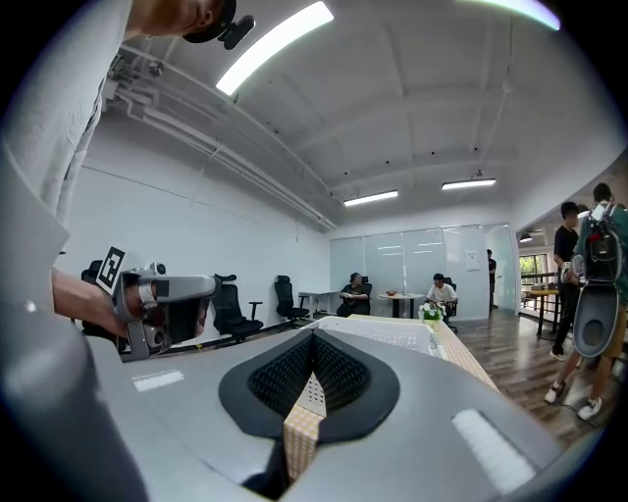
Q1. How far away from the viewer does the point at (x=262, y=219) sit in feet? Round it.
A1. Looks like 9 feet.

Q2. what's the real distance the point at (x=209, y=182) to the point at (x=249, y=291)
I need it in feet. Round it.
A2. Around 6 feet, point to point.

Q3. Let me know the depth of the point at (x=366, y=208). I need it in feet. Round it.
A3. Maybe 14 feet.

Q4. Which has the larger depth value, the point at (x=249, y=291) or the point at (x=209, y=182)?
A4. The point at (x=249, y=291) is deeper.

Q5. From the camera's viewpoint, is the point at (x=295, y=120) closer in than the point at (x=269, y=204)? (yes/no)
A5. yes

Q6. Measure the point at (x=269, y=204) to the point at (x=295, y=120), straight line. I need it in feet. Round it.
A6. It comes to 6 feet.

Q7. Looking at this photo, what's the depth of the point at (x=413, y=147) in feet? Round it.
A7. The camera is 8 feet from the point at (x=413, y=147).

